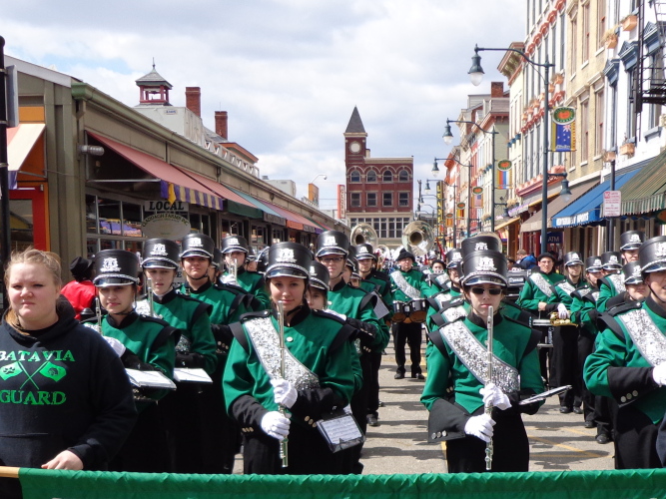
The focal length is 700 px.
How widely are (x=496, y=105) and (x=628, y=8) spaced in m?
40.8

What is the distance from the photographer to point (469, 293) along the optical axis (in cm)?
413

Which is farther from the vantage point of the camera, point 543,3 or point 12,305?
point 543,3

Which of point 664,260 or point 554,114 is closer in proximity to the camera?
point 664,260

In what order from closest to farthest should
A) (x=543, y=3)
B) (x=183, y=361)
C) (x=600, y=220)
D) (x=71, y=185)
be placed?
(x=183, y=361), (x=71, y=185), (x=600, y=220), (x=543, y=3)

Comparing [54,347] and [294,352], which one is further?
[294,352]

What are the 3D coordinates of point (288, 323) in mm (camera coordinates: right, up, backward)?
(-258, -433, -4088)

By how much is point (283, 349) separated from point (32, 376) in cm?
124

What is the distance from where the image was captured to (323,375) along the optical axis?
13.1ft

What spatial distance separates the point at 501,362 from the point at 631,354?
2.83ft

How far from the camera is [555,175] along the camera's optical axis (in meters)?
28.3

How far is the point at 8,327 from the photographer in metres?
3.25

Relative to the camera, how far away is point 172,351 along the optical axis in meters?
4.73

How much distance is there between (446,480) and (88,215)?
919 cm

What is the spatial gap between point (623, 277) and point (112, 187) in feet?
26.4

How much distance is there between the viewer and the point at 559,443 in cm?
732

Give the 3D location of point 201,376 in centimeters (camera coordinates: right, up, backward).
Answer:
(-87, -84, -469)

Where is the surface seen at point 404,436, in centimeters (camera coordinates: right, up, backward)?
(80, -208, -772)

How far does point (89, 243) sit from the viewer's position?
10.9 meters

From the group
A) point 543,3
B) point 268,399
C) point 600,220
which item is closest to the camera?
point 268,399

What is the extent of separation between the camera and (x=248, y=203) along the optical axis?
16.5m

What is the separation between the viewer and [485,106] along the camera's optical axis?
216 feet

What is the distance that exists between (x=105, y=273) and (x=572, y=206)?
19587 mm
